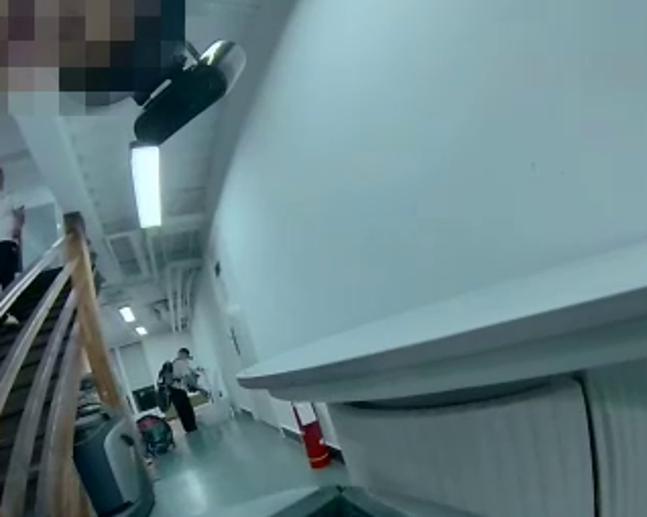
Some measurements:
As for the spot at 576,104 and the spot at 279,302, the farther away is the spot at 279,302.
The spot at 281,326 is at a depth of one hundred ninety-eight centimetres.
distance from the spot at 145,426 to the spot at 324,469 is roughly two hundred forty-nine centimetres
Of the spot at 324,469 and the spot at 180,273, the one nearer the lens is the spot at 324,469.
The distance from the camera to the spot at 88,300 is two hundred eleven centimetres.
